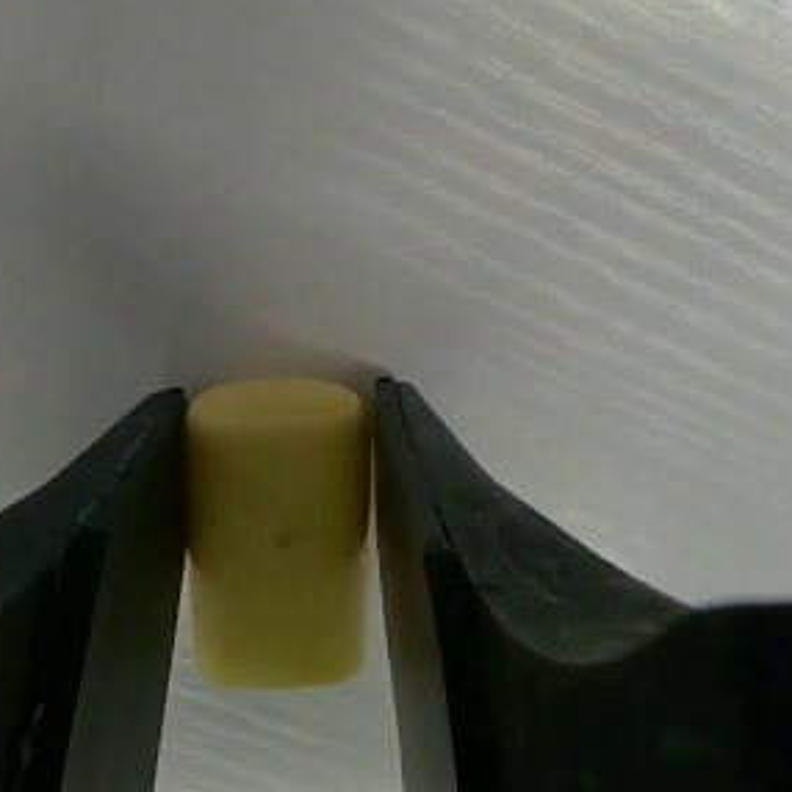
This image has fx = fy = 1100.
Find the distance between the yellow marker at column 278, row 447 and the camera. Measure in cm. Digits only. 13.7
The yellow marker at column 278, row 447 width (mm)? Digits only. 23
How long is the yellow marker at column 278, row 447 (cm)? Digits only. 4.1
